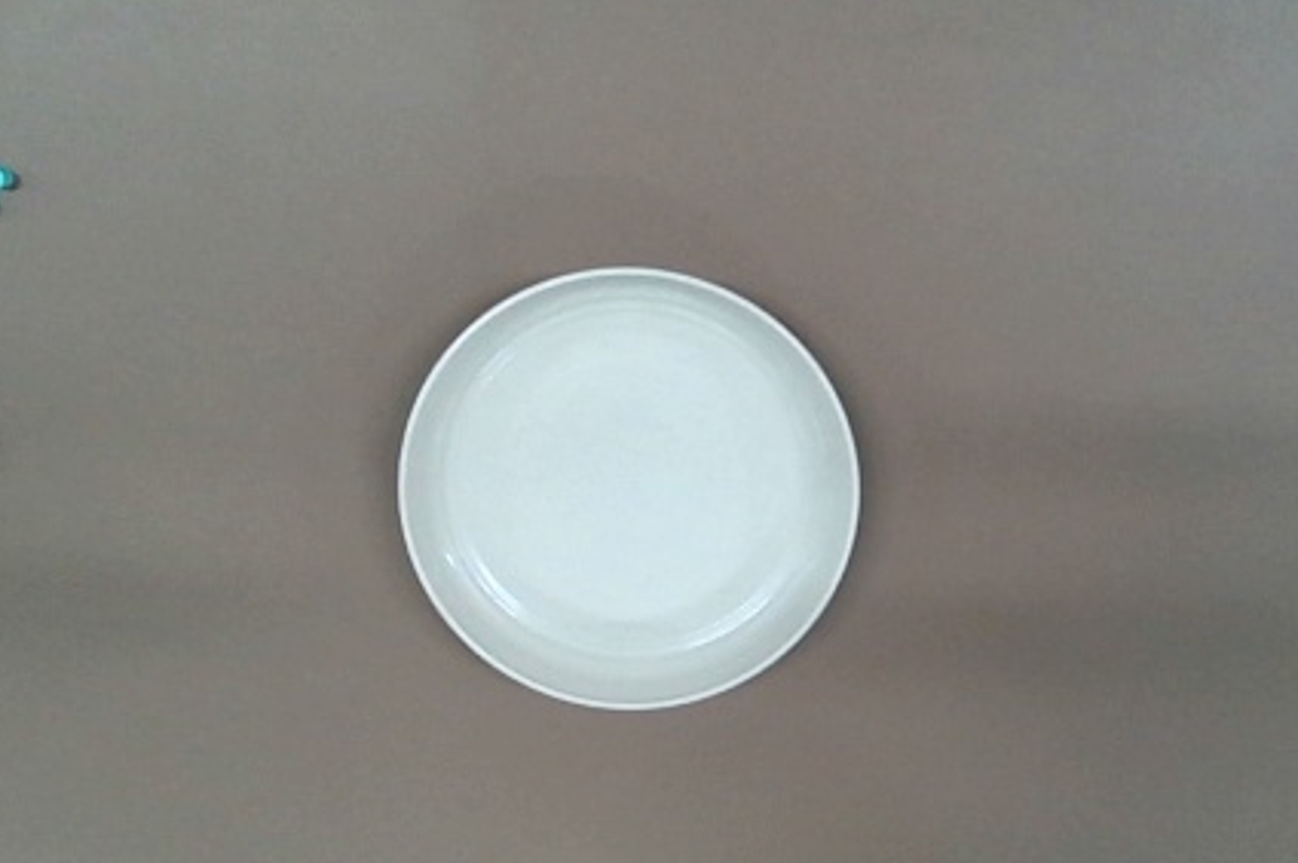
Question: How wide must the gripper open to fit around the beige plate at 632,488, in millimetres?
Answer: 199mm

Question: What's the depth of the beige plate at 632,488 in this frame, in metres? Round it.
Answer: 0.53m

